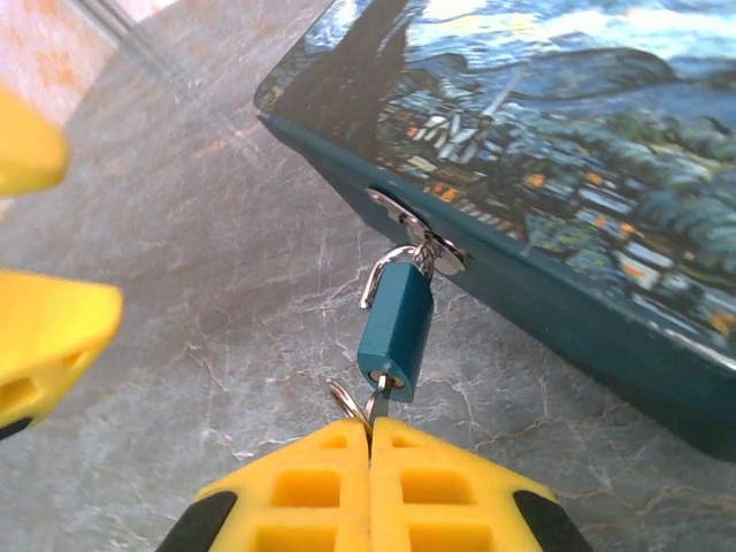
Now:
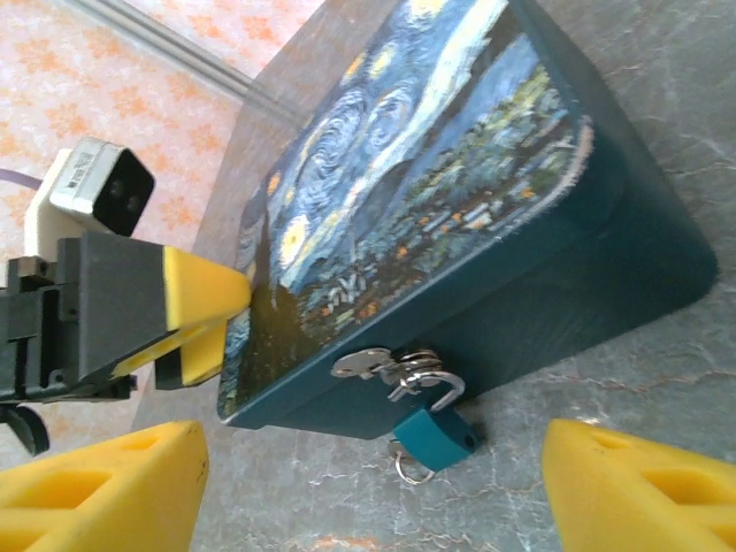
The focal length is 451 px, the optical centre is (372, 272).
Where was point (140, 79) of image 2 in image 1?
out of view
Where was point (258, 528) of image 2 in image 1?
[131, 529]
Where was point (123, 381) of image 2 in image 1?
out of view
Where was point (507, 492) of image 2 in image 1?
[568, 423]
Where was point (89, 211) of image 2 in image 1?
out of view
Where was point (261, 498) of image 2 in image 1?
[139, 488]
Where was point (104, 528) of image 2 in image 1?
on the gripper
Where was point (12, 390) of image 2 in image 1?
out of view
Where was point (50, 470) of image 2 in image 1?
on the gripper
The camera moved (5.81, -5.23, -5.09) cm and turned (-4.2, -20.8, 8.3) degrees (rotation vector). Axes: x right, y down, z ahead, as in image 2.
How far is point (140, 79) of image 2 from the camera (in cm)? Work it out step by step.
In image 1: out of view, so can't triangulate
Estimated depth ≈ 72.9 cm
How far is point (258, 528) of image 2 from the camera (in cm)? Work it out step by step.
In image 1: (131, 529)
Lens distortion: small
With the camera's turn undone = (131, 529) rotated by (4.2, 20.8, -8.3) degrees = (349, 481)
Shift in x = 349 - 258 = 91 px
Pixels from centre = 349 - 372 = -23 px
Depth = (focal length × move right - pixels from centre × move ahead) / shift = (451 × 5.81 - (-23) × (-5.09)) / 91 = (2620.31 - 117.07) / 91 = 2503.24 / 91 = 27.5 cm
